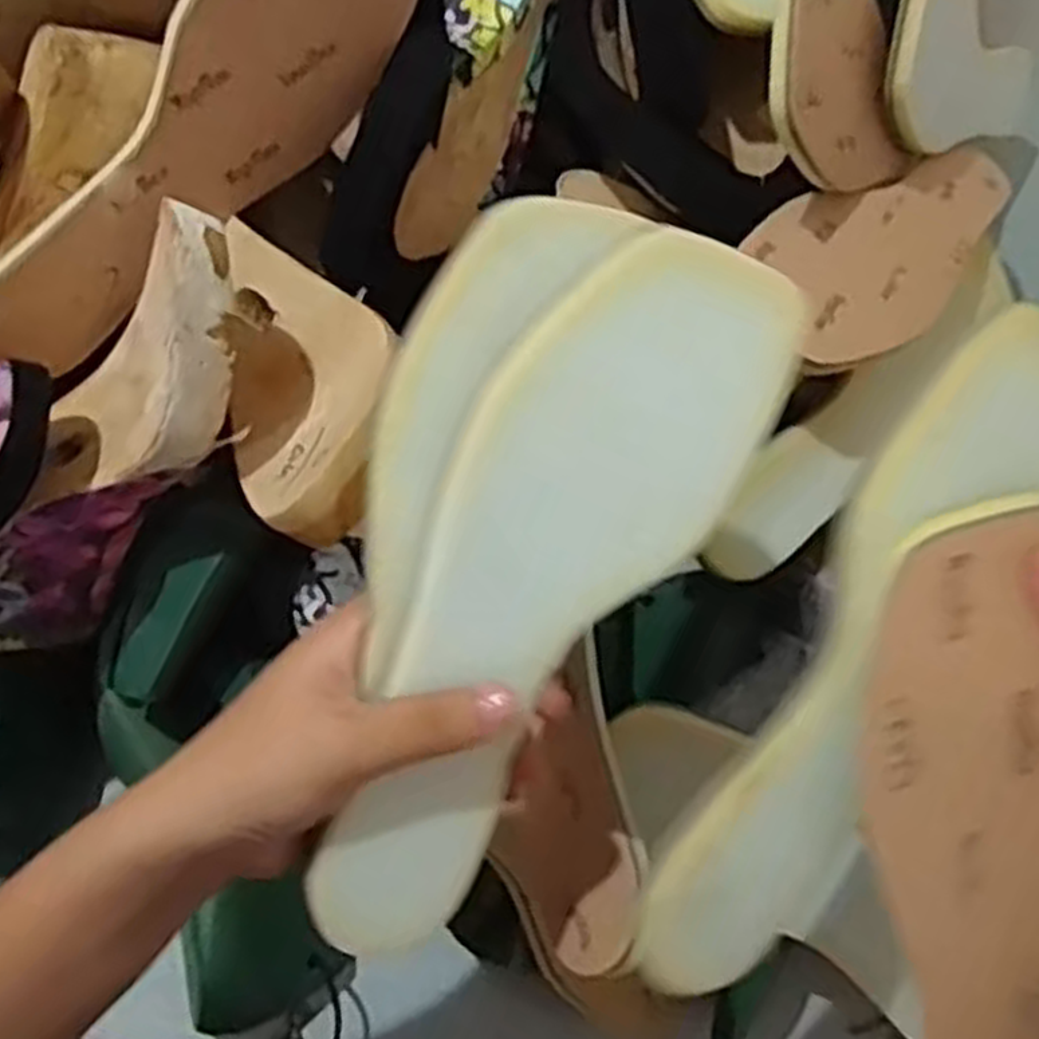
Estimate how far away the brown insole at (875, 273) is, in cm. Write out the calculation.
Opposite edges: (781, 275), (1001, 166)
Physical span ≈ 12.3 cm
Span in pixels = √((1001 - 781)² + (275 - 166)²) = 246 px
Focal length ≈ 1050 px
Depth = focal length · physical span / span in pixels = 1050 · 12.3 / 246 = 52.5 cm
